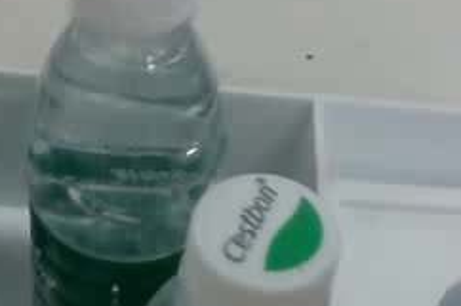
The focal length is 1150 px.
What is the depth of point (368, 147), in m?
0.432
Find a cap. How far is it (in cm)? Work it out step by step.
Location: (261, 255)
Endpoints: (186, 239), (333, 274)
Apparent size = sqrt((333 - 186)^2 + (274 - 239)^2) = 151 px
Real size: about 3.0 cm
Depth = focal length * real size / apparent size = 1150 * 3.0 / 151 = 22.8 cm
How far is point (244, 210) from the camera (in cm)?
23.6
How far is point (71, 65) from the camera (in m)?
0.308
